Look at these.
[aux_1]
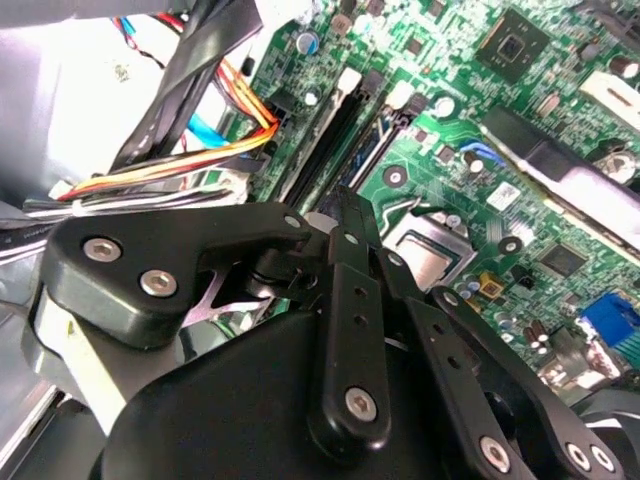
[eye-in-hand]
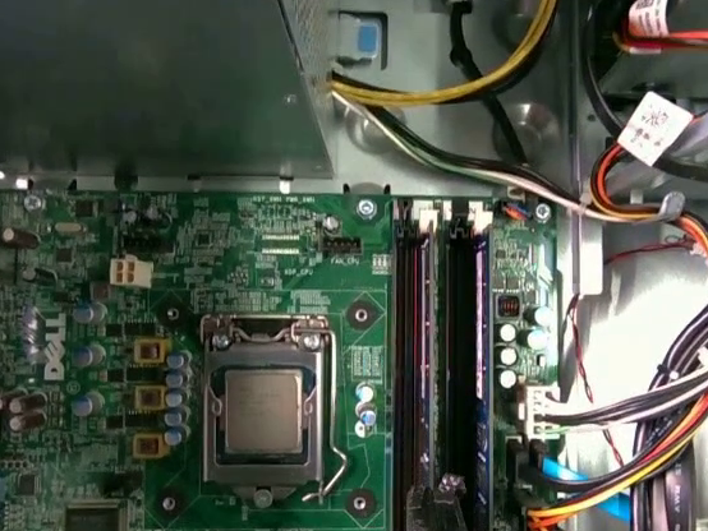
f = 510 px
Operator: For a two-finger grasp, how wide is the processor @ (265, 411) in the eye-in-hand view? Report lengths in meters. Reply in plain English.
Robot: The physical width of the processor @ (265, 411) in the eye-in-hand view comes out to 0.03 meters.
